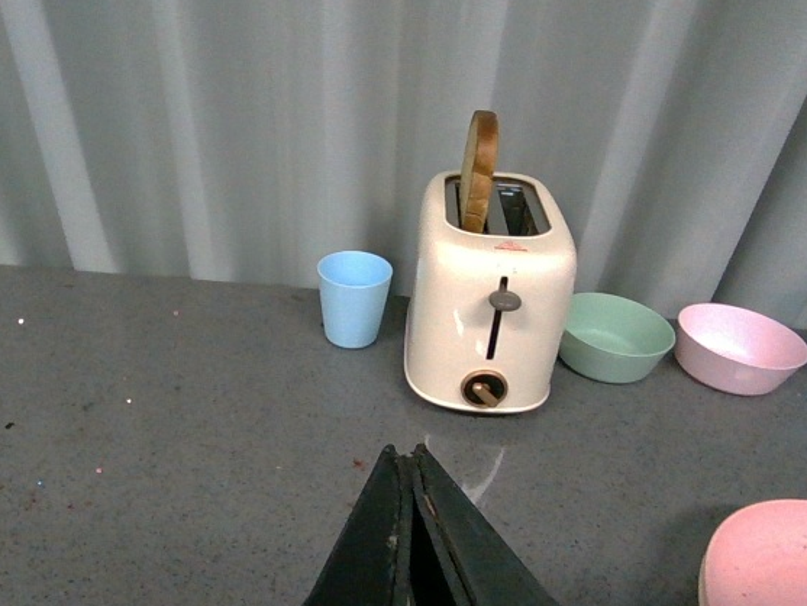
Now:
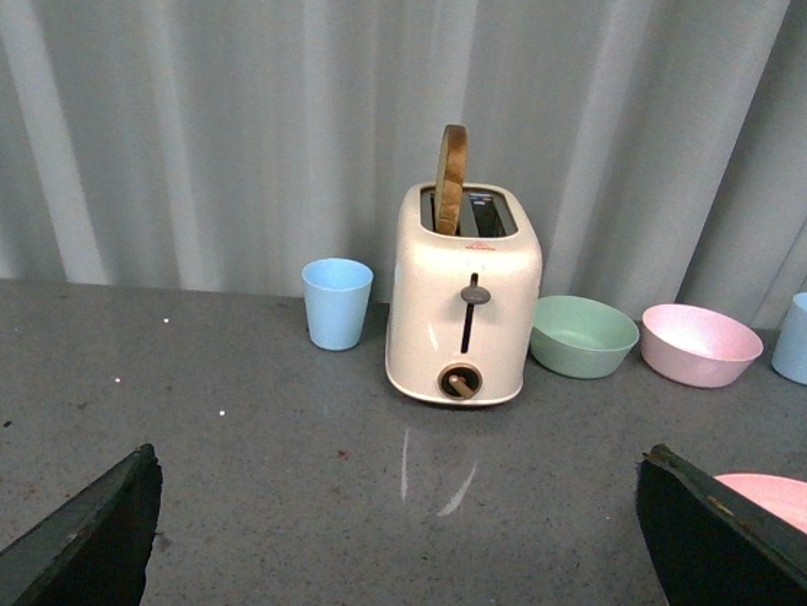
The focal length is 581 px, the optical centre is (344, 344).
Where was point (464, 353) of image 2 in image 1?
[489, 359]
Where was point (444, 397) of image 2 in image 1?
[466, 405]
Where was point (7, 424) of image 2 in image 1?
[9, 425]
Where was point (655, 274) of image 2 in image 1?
[692, 270]
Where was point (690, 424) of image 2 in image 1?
[728, 435]
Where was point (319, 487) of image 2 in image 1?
[334, 501]
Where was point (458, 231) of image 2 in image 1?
[486, 227]
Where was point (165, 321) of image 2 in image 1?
[175, 313]
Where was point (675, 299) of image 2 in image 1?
[713, 296]
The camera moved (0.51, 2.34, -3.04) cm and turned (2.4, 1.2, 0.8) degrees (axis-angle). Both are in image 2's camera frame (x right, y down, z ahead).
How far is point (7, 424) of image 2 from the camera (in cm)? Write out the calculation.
Match in image 1: (9, 425)
Lens distortion: small
With the camera's turn undone = (9, 425) rotated by (-2.4, -1.2, -0.8) degrees = (-8, 456)
Disparity in y = 456 - 424 = 32 px
Pixels from centre = 456 - 344 = 112 px
Depth = (focal length * move down - pixels from centre * move ahead) / disparity = (581 * 2.34 - 112 * (-3.04)) / 32 = (1359.54 - (-340.48)) / 32 = 1700.02 / 32 = 53.1 cm
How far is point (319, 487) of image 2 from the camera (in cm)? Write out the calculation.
Match in image 1: (334, 501)
Lens distortion: small
With the camera's turn undone = (334, 501) rotated by (-2.4, -1.2, -0.8) degrees = (324, 528)
Disparity in y = 528 - 487 = 41 px
Pixels from centre = 528 - 344 = 184 px
Depth = (focal length * move down - pixels from centre * move ahead) / disparity = (581 * 2.34 - 184 * (-3.04)) / 41 = (1359.54 - (-559.36)) / 41 = 1918.9 / 41 = 46.8 cm
